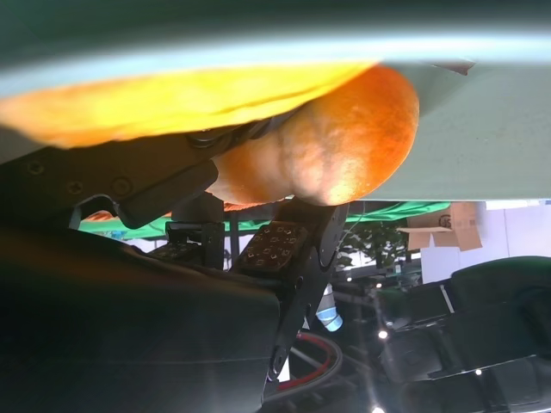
[request] How far away does point [333, 383] sit from the point where this was shot in feet? Answer in a sentence.
[reply] In this image, the depth of point [333, 383] is roughly 14.7 feet.
[request] depth from camera for point [331, 373]
[feet] Answer in a sentence.
[reply] From where the picture was taken, point [331, 373] is about 15.4 feet away.
[request] I'd like to know the distance between point [333, 383] and point [298, 382]. [feet] Answer in a sentence.
[reply] The segment joining point [333, 383] and point [298, 382] has a length of 1.6 feet.
